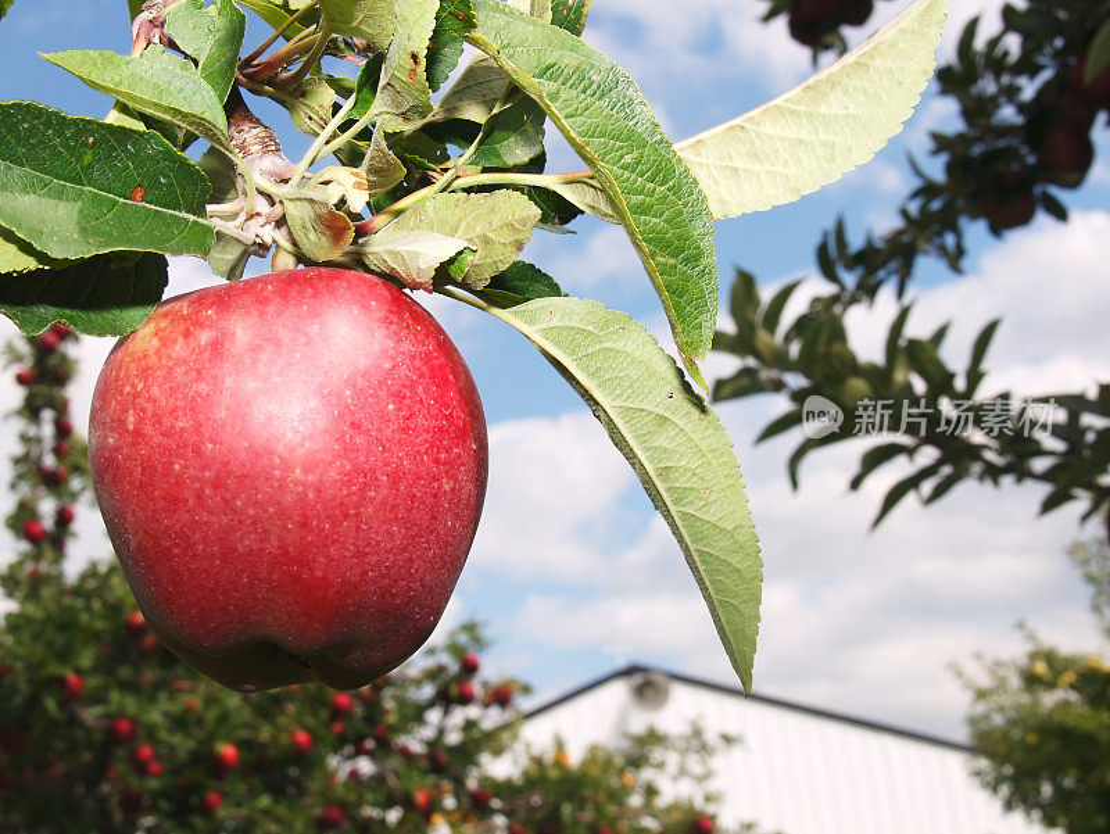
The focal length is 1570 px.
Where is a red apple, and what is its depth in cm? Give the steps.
Pixel: (289, 476)
Opposite edges: (272, 276), (305, 680)
Apparent size = √((305 - 272)² + (680 - 276)²) = 405 px
Actual size ≈ 7.8 cm
Distance = focal length · actual size / apparent size = 1570 · 7.8 / 405 = 30.2 cm
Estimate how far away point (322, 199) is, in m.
0.282
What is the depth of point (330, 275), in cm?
30.4
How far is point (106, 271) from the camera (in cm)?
30.0
